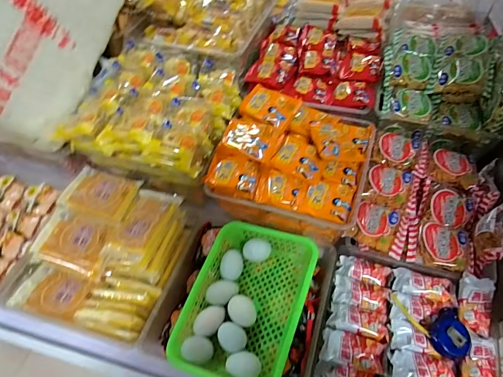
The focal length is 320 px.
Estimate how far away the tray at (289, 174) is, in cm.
69.3
